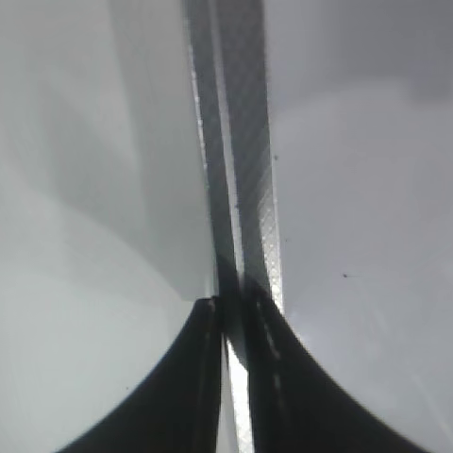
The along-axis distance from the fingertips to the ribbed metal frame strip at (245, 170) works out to 16 mm.
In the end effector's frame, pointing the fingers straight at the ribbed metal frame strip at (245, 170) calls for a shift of 3 mm right and 39 mm up.
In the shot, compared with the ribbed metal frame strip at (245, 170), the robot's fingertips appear lower.
